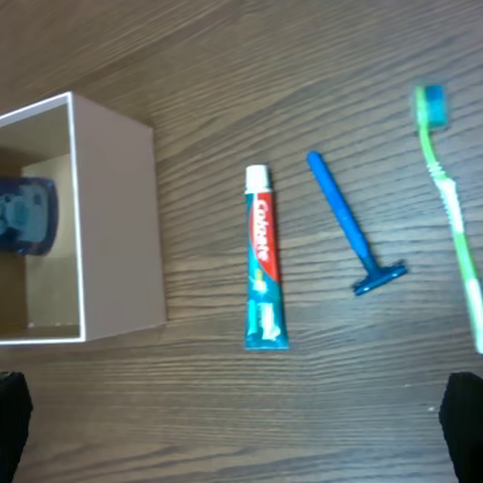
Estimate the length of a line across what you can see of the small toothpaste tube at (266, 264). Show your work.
True size ≈ 14.6 cm
Edges: (266, 165), (266, 349)
Apparent size = 349 − 165 = 184 px
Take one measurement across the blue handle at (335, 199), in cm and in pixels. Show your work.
True size ≈ 10.3 cm
Edges: (310, 152), (374, 271)
Apparent size = √((374 − 310)² + (271 − 152)²) = 135 px
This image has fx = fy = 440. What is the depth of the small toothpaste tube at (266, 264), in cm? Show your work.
Depth = focal length × true size ÷ apparent size = 440 × 14.6 ÷ 184 = 34.9 cm
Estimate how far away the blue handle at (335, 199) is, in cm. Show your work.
Depth = focal length × true size ÷ apparent size = 440 × 10.3 ÷ 135 = 33.6 cm
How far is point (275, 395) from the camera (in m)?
0.351
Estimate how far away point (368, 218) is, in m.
0.326
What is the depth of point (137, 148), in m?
0.392
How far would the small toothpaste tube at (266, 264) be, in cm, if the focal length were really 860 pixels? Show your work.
Depth = focal length × true size ÷ apparent size = 860 × 14.6 ÷ 184 = 68.2 cm
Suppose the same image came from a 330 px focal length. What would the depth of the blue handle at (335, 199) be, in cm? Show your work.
Depth = focal length × true size ÷ apparent size = 330 × 10.3 ÷ 135 = 25.2 cm
